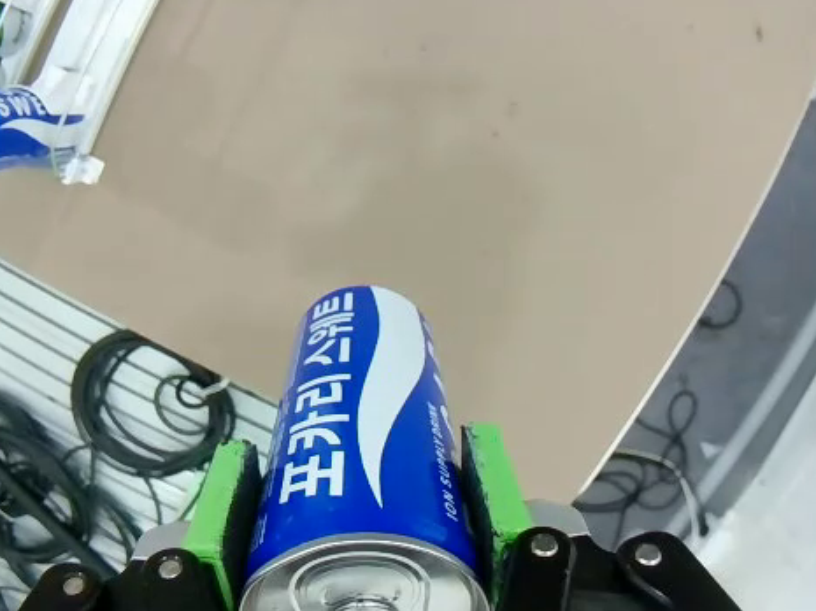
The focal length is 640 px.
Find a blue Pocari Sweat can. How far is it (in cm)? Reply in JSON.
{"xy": [362, 604], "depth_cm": 10.9}
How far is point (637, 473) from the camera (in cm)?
154.8
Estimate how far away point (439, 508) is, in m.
0.122
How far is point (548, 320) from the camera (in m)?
0.495
